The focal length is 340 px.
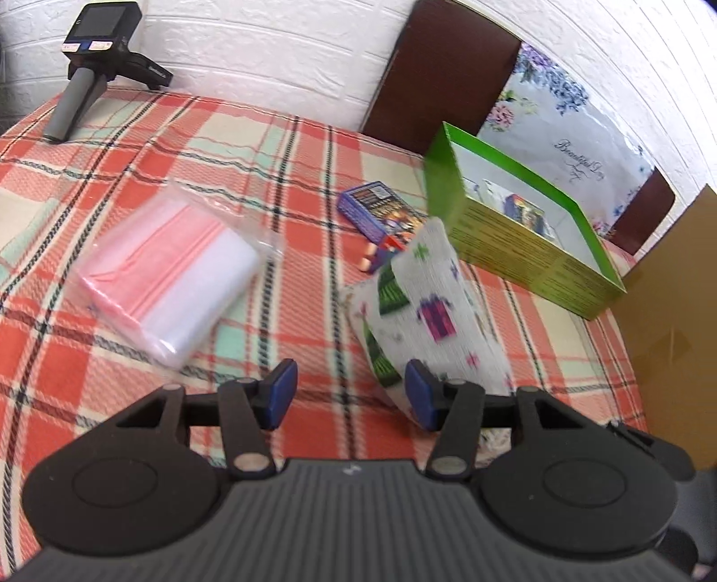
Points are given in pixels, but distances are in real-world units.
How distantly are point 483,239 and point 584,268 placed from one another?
5.24 inches

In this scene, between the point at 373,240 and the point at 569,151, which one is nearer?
the point at 373,240

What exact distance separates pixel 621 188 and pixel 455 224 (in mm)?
576

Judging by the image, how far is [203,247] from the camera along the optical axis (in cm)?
18.9

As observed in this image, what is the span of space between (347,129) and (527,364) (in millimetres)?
388

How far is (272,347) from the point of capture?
0.668 ft

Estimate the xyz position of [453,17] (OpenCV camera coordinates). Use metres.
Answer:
(0.139, -0.365, 0.323)

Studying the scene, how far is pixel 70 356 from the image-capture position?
0.463 ft

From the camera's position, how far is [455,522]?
0.149 ft

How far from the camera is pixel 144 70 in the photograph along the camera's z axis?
287 mm

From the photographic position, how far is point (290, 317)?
22.2 centimetres

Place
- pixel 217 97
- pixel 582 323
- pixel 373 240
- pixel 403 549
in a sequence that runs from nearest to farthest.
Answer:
1. pixel 403 549
2. pixel 373 240
3. pixel 582 323
4. pixel 217 97

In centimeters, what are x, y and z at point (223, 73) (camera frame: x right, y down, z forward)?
(-17.8, -30.7, 37.9)

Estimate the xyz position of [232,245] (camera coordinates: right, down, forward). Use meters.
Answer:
(-0.074, -0.028, 0.202)

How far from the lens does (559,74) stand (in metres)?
0.37

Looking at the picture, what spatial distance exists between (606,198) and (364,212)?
2.053 feet

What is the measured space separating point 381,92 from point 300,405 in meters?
0.42

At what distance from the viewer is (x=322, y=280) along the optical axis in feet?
0.82

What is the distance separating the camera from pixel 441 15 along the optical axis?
1.057ft

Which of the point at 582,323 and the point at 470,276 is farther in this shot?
the point at 582,323

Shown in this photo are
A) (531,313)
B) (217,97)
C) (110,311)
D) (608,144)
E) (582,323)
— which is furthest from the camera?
(608,144)

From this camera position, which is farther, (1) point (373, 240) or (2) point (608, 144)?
(2) point (608, 144)

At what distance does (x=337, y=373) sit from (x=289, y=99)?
0.40 m
